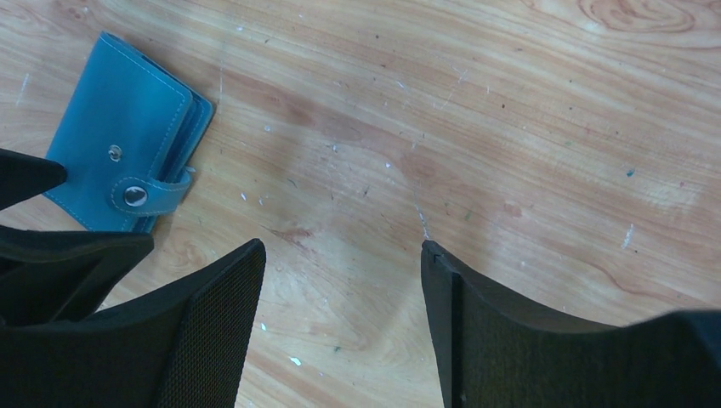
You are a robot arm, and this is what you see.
If I'm looking through this camera, how far away is the point at (702, 92)?
Answer:
The camera is 15.5 cm from the point at (702, 92).
Where along the depth axis is the holder at (119, 136), counting from the camera?
Answer:
Looks like 20.0 cm.
Is the point at (47, 121) less than 55 cm from the camera?
Answer:
Yes
The point at (416, 195) is how far from the camera?
Answer:
I'd say 18.4 cm.
Can you tell how far the point at (620, 220) is from the camera?
Answer:
16.5 cm from the camera.
Give the depth of the point at (316, 286) relative to the camera.
Answer:
19.8 cm or so.
depth from camera for the point at (276, 131)
Answer:
19.8 cm.
How much distance separates the camera from the point at (391, 35)?
Answer:
Around 18.2 cm.
